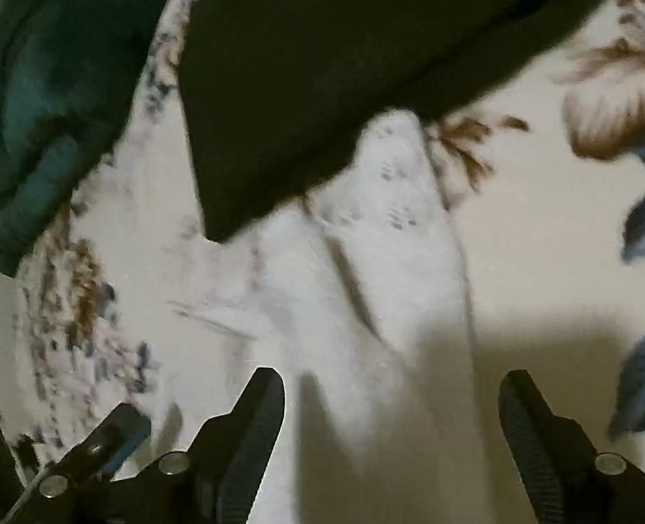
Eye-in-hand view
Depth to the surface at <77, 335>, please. 0.554 m
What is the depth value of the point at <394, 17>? 0.194 m
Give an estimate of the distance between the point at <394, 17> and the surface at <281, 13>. 0.098 m
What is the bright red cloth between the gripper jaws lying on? The cloth is white, not red; it's on floral fabric.
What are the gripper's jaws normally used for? Grasping and holding objects
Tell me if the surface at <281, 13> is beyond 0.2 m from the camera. yes
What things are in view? White cloth, dark fabrics, floral fabric, gripper jaws
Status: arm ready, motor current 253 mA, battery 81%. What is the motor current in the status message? The motor current is 253 mA.
